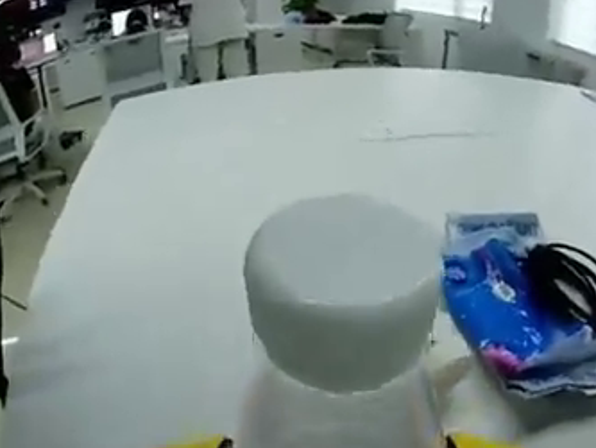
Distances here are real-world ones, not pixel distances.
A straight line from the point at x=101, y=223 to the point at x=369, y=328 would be 43.3 centimetres long.
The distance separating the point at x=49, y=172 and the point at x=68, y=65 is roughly 288.0 centimetres.
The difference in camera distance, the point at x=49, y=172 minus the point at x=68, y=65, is -181.0 centimetres.
